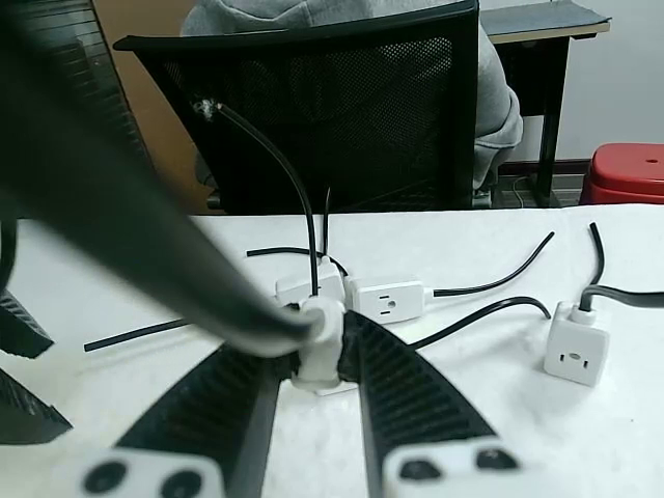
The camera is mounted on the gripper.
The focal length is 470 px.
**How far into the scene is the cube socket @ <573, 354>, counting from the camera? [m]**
The depth is 0.259 m.

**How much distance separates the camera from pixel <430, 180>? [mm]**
Around 677 mm.

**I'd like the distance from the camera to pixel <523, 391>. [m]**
I'd say 0.271 m.

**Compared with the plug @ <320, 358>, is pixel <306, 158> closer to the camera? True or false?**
false

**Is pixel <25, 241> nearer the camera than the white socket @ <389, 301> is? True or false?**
false

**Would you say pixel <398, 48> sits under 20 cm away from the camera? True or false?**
false

